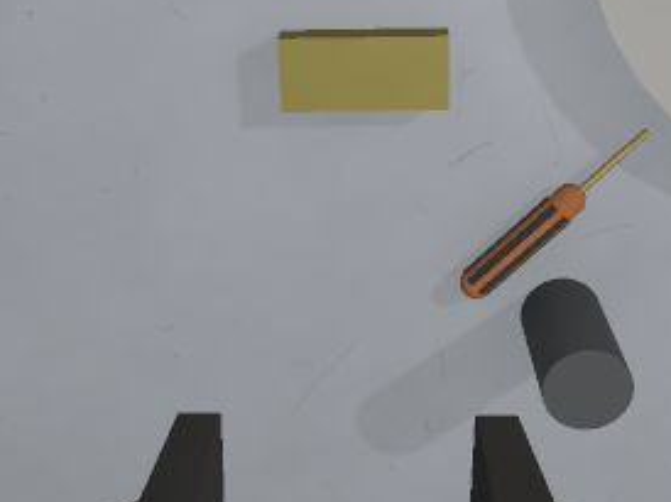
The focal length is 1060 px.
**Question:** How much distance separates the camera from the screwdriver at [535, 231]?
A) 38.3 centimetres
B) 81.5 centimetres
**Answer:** A)

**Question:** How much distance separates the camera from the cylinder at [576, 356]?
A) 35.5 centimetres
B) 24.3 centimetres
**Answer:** A)

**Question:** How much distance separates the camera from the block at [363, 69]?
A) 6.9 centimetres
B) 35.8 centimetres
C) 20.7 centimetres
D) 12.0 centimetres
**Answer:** B)

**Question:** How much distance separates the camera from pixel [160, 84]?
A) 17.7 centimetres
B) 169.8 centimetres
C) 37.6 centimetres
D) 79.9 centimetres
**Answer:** C)

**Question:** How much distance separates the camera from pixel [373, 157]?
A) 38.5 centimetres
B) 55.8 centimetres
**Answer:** A)

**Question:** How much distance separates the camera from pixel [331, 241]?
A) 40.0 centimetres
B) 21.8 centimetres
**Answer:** A)

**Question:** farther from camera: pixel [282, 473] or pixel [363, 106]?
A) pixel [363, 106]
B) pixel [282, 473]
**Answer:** B)

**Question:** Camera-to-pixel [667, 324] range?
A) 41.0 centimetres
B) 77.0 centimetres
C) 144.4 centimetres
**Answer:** A)

